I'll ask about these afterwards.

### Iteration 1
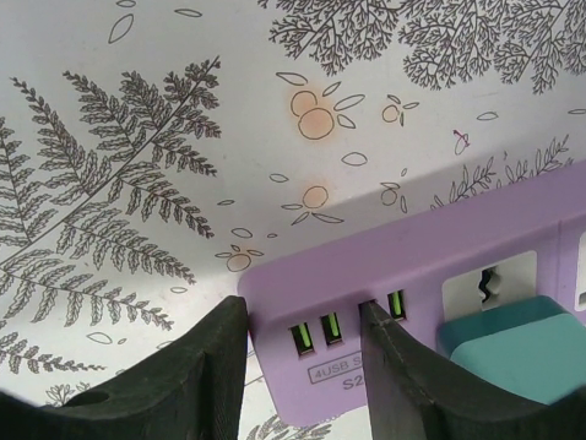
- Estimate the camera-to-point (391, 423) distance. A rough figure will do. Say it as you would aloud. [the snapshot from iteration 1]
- Nine centimetres
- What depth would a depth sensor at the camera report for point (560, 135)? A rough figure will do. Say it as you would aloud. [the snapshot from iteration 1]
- Seventeen centimetres

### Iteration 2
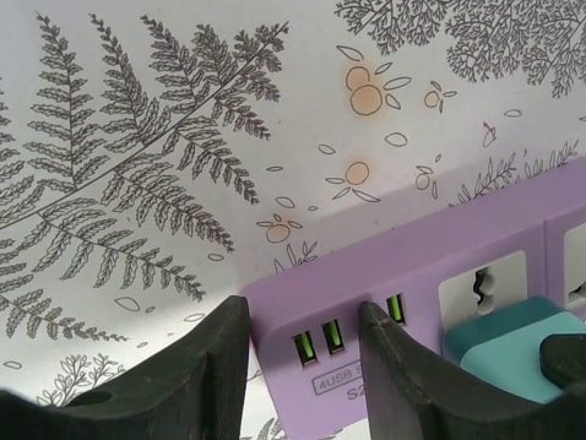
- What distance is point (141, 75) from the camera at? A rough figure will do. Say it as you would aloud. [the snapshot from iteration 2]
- Fourteen centimetres
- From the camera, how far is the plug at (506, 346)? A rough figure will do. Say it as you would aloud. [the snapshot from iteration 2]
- Fourteen centimetres
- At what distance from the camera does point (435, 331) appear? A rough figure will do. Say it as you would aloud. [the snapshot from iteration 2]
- Sixteen centimetres
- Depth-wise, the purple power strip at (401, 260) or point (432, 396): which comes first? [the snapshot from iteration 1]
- Point (432, 396)
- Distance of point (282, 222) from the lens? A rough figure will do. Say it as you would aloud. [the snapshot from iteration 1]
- Sixteen centimetres
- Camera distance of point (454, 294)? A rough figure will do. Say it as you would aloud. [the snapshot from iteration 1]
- Fifteen centimetres
